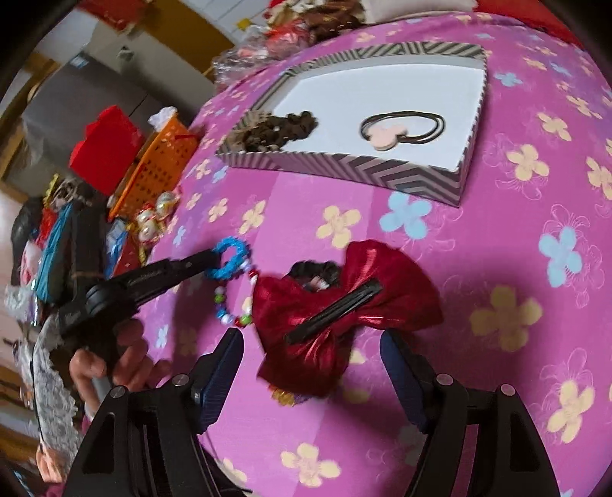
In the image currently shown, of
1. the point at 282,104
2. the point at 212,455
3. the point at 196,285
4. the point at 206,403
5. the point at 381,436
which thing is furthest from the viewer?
the point at 282,104

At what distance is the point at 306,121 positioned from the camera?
0.236 metres

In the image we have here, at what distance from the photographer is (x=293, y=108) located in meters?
0.295

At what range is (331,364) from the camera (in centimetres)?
12.5

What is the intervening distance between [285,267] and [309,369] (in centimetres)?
9.5

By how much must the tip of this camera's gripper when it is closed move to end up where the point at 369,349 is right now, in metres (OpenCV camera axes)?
(0.036, 0.011, 0.006)

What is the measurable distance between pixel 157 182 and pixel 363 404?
0.599m

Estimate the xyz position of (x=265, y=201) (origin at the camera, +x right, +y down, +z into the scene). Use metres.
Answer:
(-0.046, -0.076, 0.245)

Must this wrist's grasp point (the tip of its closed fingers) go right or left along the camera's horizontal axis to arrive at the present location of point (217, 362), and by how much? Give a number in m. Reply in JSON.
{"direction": "left", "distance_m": 0.037}

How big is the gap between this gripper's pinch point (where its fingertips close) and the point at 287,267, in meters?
0.078

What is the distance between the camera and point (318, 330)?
0.387 feet

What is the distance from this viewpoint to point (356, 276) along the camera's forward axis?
0.124 m

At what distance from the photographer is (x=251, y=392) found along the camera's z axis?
171 millimetres

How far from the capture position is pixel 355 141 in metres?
0.200

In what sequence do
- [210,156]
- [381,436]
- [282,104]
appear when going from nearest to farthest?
[381,436] < [282,104] < [210,156]

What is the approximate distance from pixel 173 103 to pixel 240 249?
1794 mm

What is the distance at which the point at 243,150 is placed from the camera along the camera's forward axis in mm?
244

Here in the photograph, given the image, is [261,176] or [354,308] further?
[261,176]

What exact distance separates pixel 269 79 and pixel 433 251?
0.627 m

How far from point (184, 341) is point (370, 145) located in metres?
0.291

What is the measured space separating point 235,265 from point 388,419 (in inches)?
7.31

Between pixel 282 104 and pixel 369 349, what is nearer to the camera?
pixel 369 349

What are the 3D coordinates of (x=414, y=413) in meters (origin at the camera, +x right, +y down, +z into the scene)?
(0.038, 0.051, 0.068)

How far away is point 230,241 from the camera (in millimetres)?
243

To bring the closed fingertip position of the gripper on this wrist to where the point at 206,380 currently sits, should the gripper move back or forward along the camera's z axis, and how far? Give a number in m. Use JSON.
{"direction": "back", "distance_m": 0.056}

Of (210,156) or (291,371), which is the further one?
(210,156)

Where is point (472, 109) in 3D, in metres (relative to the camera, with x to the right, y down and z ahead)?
(0.151, -0.150, 0.137)
